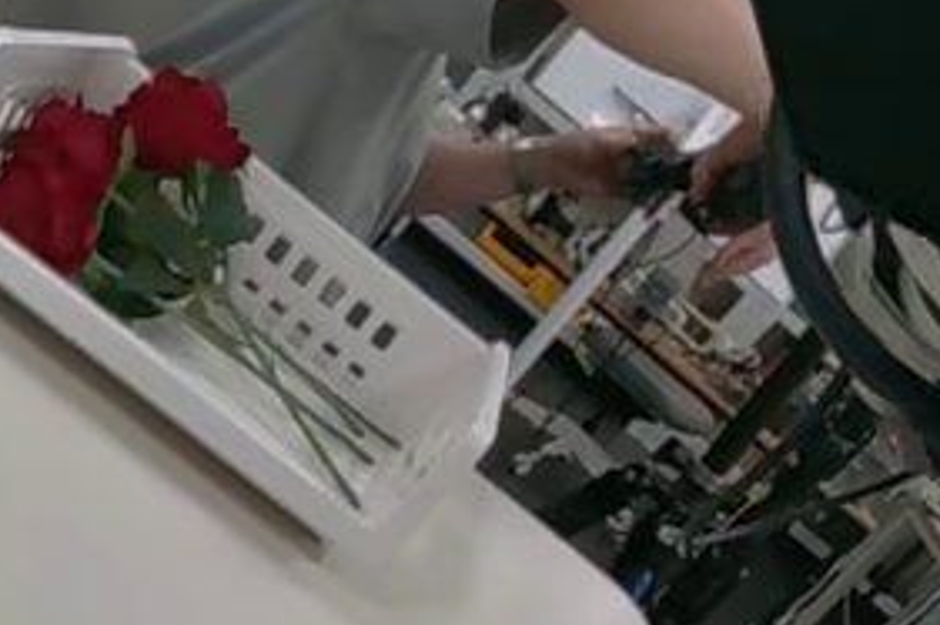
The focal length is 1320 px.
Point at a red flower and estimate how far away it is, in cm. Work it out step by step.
Position in the image: (175, 121)
Opposite edges: (134, 150), (225, 108)
Apparent size = √((225 − 134)² + (150 − 108)²) = 100 px
Real size ≈ 6.5 cm
Distance from the camera = focal length × real size / apparent size = 1320 × 6.5 / 100 = 85.8 cm
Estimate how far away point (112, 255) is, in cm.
83.1
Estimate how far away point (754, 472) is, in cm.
132.9
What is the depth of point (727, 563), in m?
1.320
